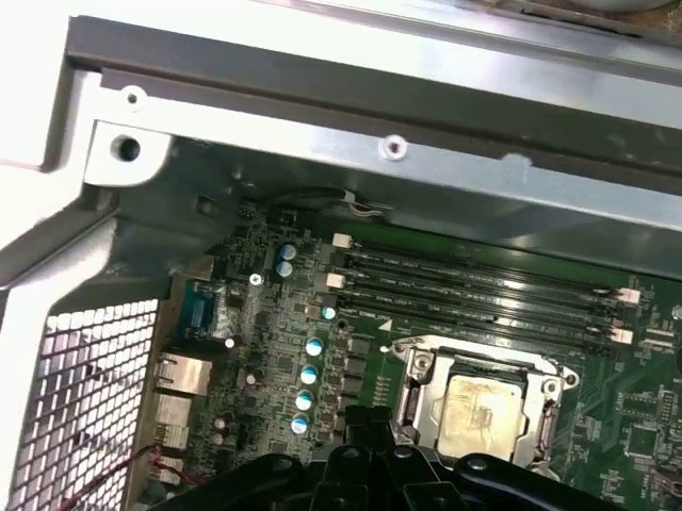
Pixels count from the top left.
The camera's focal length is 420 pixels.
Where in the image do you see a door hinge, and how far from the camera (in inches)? I can't tell, because I don't see any door hinge.
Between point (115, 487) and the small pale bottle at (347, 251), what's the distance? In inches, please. There isn't a small pale bottle in this view.
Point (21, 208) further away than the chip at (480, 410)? Nope.
